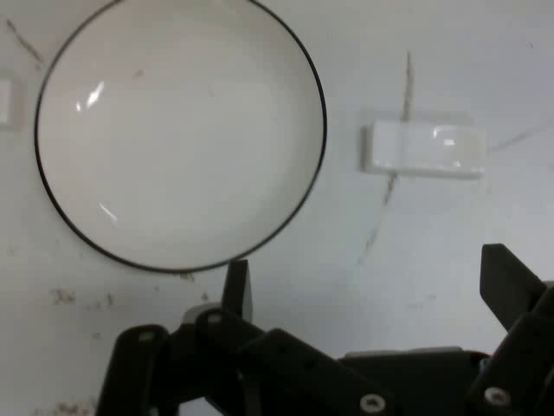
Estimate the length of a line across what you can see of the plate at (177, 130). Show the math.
Real span ≈ 20.4 cm
Edges: (35, 136), (325, 136)
Span in the image = 325 - 35 = 290 px
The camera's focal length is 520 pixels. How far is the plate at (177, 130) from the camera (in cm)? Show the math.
Depth = focal length × real span / span in the image = 520 × 20.4 / 290 = 36.6 cm
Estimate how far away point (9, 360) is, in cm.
36.8
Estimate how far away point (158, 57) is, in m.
0.389
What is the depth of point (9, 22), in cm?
40.1
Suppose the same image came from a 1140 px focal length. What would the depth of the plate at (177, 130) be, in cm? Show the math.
Depth = focal length × real span / span in the image = 1140 × 20.4 / 290 = 80.2 cm
